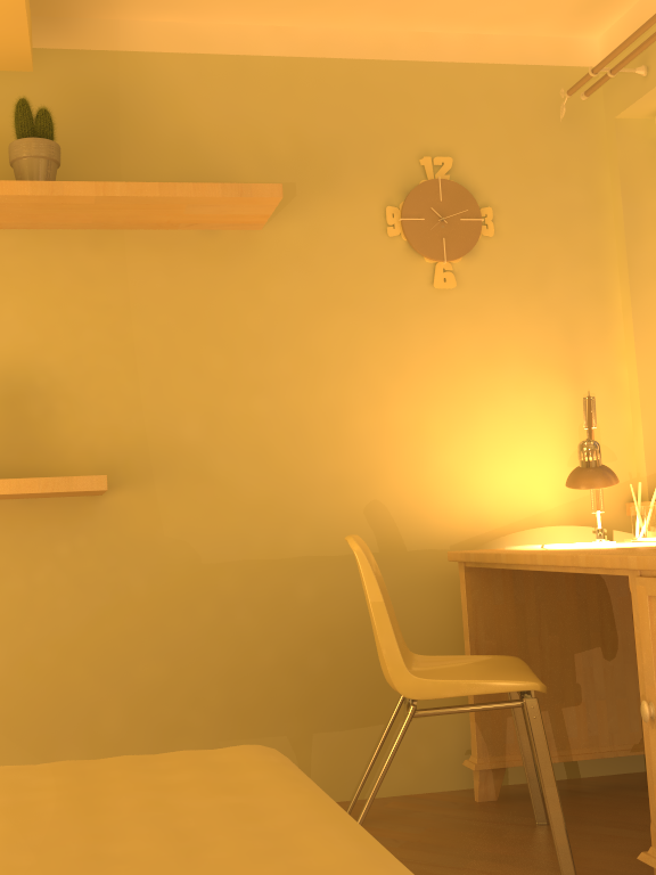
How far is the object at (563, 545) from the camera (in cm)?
287.8
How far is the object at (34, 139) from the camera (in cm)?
285.2
